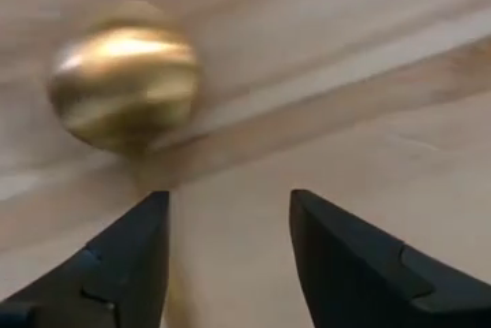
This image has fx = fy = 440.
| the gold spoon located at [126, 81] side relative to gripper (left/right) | left |
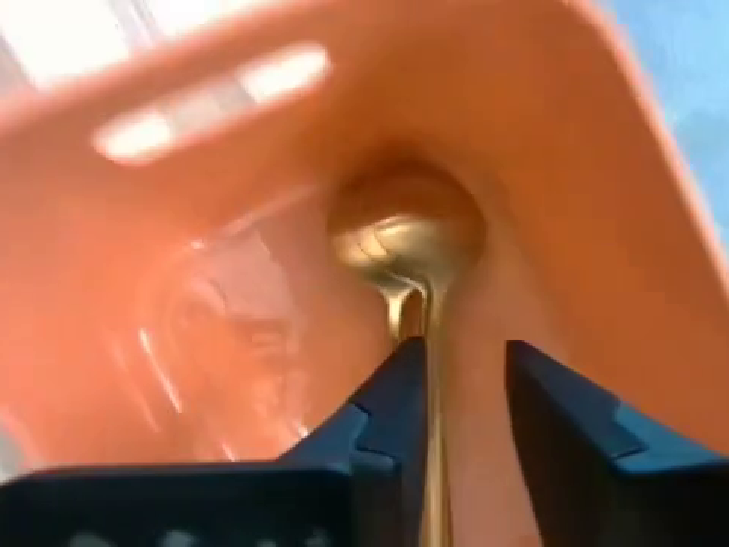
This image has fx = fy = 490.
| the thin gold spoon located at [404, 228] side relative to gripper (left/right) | left |
